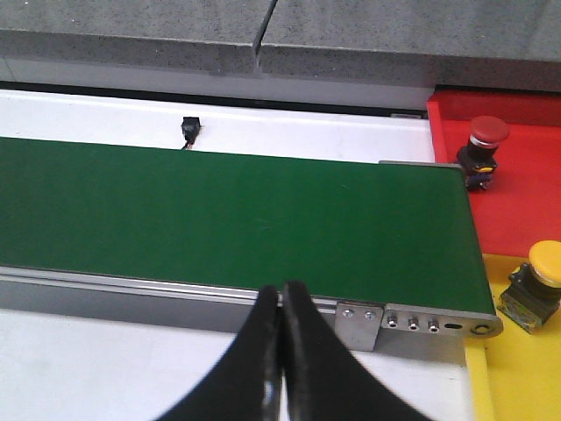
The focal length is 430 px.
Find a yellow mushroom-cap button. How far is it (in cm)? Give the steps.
Pixel: (544, 252)
Edges: (544, 240), (544, 284)
Size in pixels = 284 − 240 = 44 px
Real size ≈ 3.4 cm
Depth = focal length × real size ÷ size in pixels = 430 × 3.4 ÷ 44 = 33.2 cm
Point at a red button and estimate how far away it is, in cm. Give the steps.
Pixel: (489, 129)
Edges: (471, 129), (508, 129)
Size in pixels = 508 − 471 = 37 px
Real size ≈ 3.5 cm
Depth = focal length × real size ÷ size in pixels = 430 × 3.5 ÷ 37 = 40.7 cm
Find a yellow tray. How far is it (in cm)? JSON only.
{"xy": [514, 366], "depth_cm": 34.2}
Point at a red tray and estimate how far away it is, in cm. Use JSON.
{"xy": [517, 214], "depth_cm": 44.8}
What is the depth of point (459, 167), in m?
0.40
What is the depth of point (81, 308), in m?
0.37
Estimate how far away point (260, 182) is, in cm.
39.1
